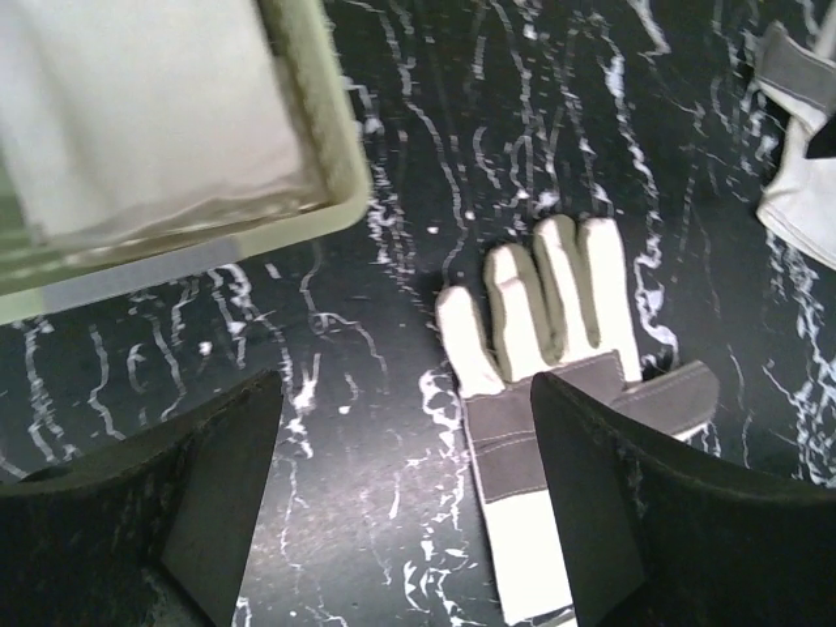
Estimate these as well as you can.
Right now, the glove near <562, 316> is 0.215 m from the gripper tips.
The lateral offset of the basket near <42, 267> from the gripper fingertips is 0.197 m to the left.
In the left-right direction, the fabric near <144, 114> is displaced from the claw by 0.127 m to the left.
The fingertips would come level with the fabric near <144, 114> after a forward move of 0.149 m.
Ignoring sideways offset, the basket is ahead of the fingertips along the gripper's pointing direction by 0.113 m.
